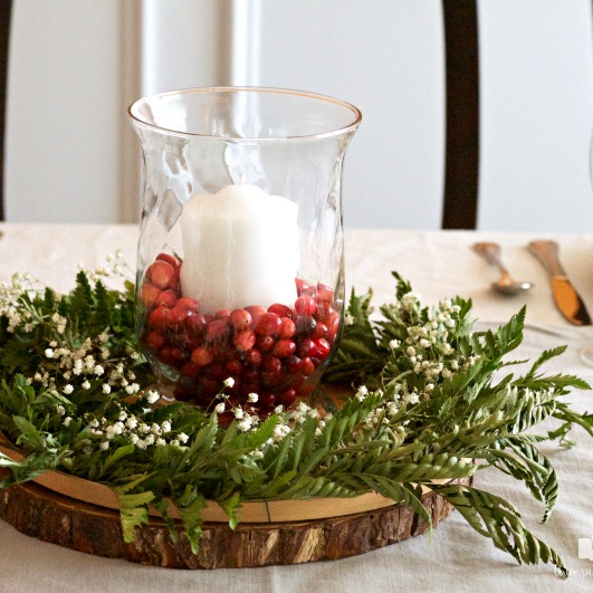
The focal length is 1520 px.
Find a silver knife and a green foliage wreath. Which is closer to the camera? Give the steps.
Silver knife: at (561, 284), depth: about 135.7 cm
Green foliage wreath: at (249, 459), depth: about 89.0 cm
Comparison: 89.0 < 135.7
Answer: green foliage wreath
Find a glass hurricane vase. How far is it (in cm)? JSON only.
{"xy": [241, 241], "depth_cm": 98.0}
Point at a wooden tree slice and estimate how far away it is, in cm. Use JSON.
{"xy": [216, 536], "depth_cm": 88.9}
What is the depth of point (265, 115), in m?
1.059
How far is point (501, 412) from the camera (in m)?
0.948
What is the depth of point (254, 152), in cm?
94.2
